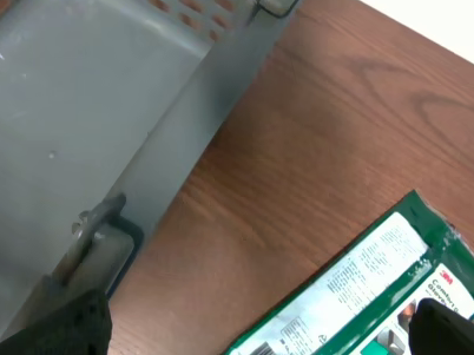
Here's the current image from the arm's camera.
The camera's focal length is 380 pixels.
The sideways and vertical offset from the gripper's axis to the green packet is seven centimetres right and twenty-two centimetres down.
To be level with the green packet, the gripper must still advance eighteen centimetres.
